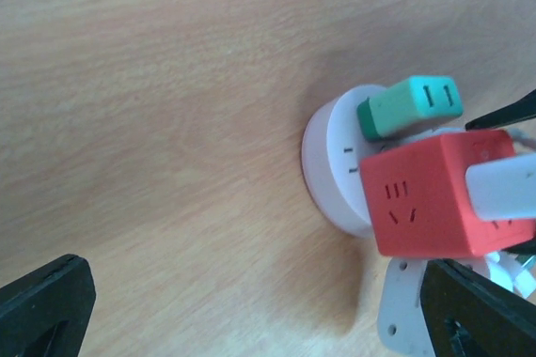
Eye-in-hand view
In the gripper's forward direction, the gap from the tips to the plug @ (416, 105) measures 4.6 inches.
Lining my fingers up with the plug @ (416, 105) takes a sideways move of 3.3 inches to the right.
